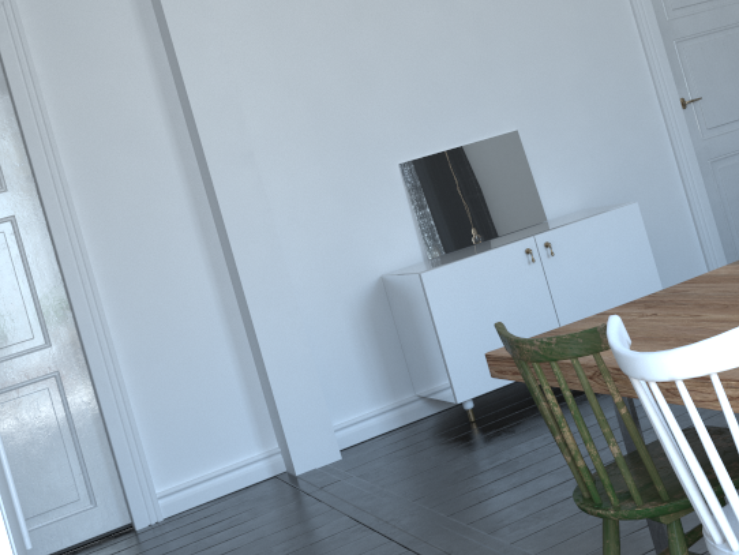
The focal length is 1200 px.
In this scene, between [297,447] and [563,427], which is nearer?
[563,427]

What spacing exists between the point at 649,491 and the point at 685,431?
1.24 ft

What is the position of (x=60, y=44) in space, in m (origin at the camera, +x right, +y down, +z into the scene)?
(-1.40, -1.06, 5.55)

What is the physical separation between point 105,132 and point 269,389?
1.39 metres

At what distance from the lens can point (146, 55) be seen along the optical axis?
5.66 meters

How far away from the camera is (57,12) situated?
18.2 ft

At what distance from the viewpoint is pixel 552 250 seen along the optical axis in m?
5.69

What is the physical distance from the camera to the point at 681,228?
6.57 m

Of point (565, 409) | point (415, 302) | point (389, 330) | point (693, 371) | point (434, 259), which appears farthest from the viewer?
point (434, 259)

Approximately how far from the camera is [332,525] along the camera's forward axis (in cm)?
468

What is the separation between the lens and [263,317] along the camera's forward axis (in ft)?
18.4

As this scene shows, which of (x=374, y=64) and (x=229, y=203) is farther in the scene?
(x=374, y=64)

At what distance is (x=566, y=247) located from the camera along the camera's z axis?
18.8 ft

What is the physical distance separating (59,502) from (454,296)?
6.39ft

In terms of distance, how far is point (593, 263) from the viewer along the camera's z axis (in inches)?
227

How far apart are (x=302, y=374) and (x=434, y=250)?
3.05 feet

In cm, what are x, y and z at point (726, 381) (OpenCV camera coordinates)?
(60, 18, 203)

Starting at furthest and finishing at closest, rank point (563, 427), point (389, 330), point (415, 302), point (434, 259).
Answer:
point (434, 259), point (389, 330), point (415, 302), point (563, 427)

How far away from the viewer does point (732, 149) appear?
22.2 feet

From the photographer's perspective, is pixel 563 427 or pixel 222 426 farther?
pixel 222 426

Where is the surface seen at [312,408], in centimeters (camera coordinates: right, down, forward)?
(-25, 59, 569)

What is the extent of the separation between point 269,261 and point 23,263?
1072mm

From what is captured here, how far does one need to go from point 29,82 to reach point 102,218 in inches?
27.1
